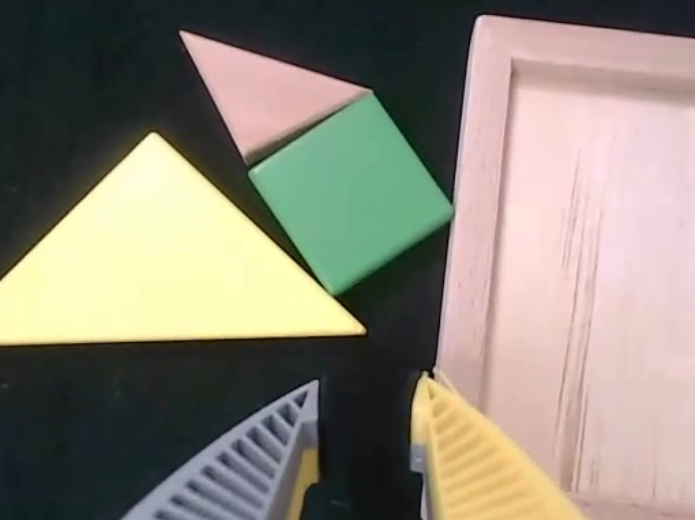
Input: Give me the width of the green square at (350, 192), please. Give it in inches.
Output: 1.5
